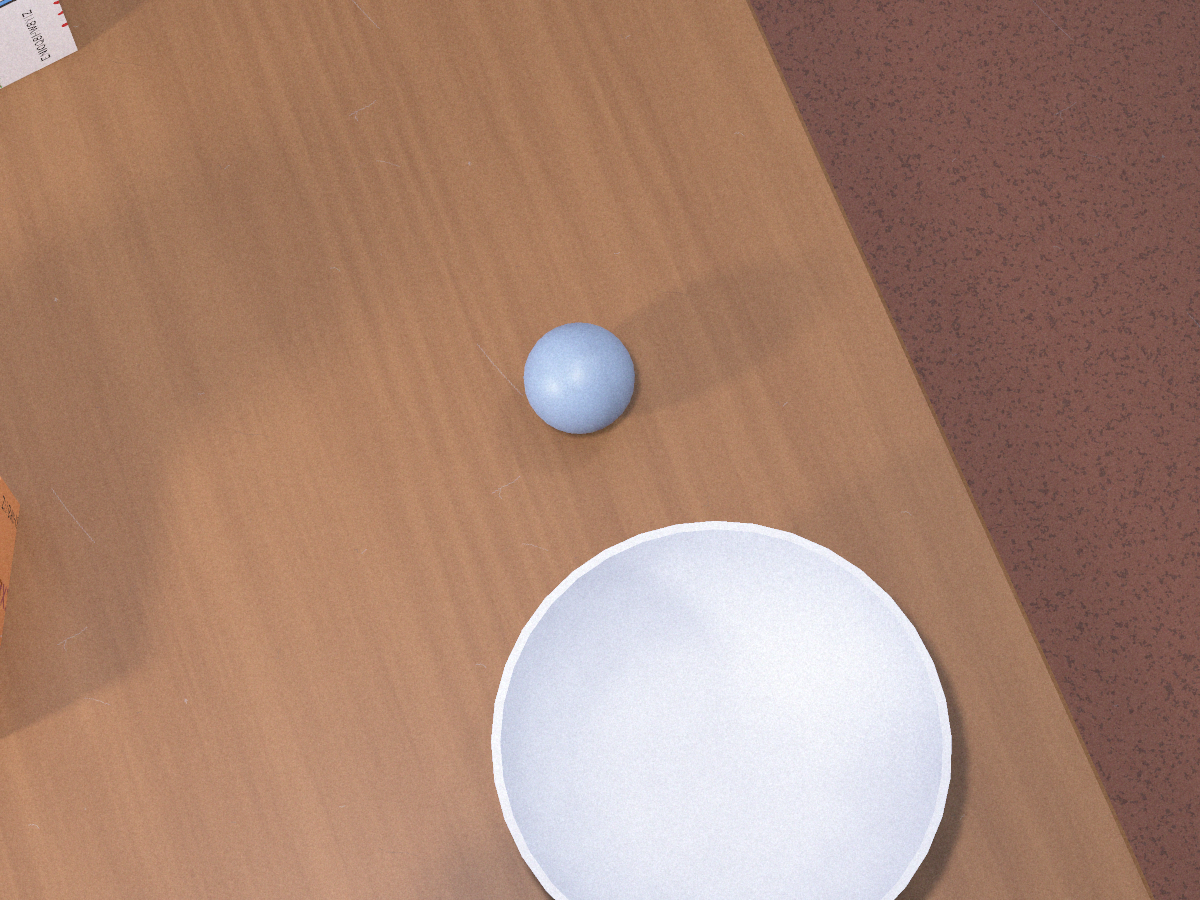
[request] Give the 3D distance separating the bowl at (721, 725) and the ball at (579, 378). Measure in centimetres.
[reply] 13.1 cm
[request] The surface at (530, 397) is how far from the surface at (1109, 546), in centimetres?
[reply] 98.7 cm
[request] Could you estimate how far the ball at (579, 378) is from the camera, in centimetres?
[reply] 83.6 cm
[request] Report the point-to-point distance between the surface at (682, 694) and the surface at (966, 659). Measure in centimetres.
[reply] 10.2 cm
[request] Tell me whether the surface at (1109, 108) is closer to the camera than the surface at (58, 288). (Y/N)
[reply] N
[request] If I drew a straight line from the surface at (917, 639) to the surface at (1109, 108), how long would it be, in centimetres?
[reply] 115.7 cm
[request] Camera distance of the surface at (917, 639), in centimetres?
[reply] 80.1 cm
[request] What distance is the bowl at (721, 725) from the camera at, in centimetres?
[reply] 82.9 cm
